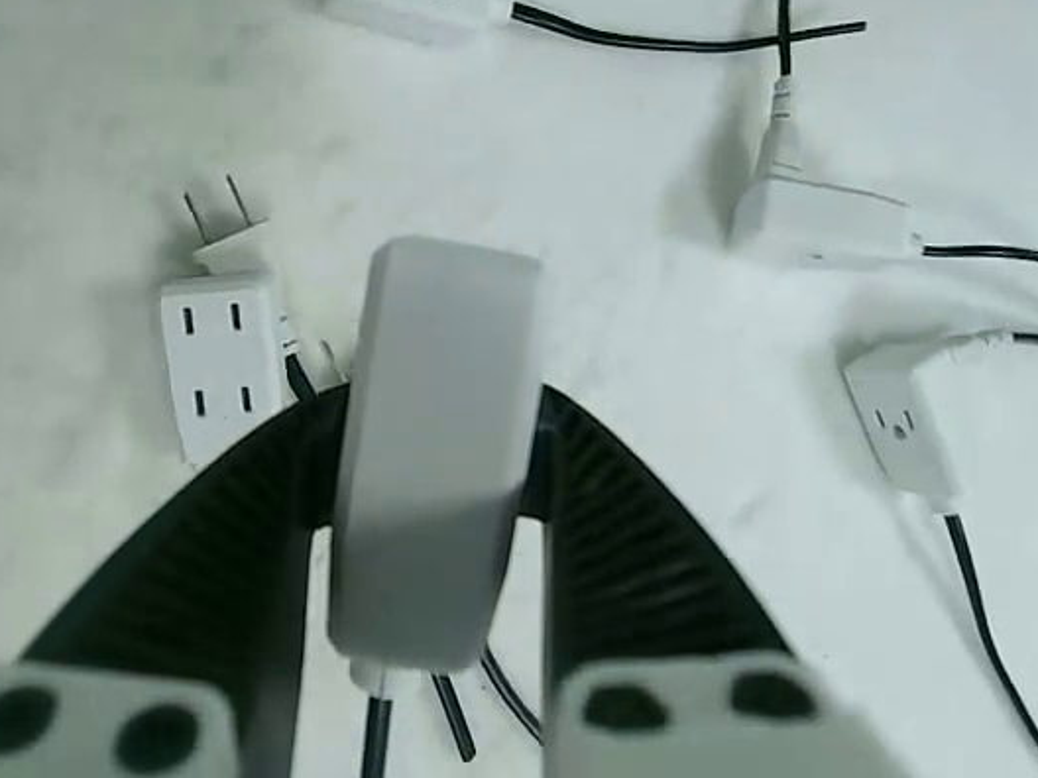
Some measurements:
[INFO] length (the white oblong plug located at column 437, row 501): 6 centimeters
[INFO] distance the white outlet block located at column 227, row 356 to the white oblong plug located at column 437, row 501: 13 centimeters
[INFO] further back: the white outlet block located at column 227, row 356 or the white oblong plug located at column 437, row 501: the white outlet block
